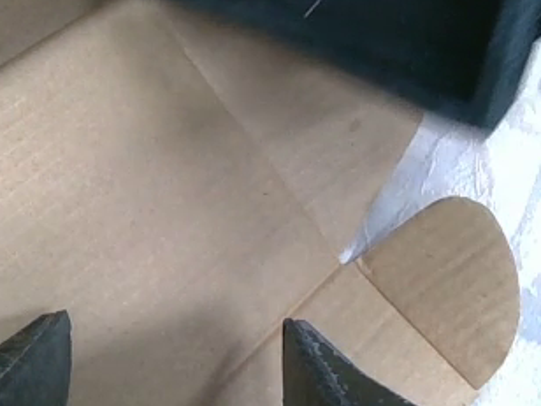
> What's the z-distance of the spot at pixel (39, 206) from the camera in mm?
151 millimeters
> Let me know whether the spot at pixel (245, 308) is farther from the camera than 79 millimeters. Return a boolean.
true
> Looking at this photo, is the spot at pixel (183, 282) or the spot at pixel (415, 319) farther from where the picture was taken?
the spot at pixel (415, 319)
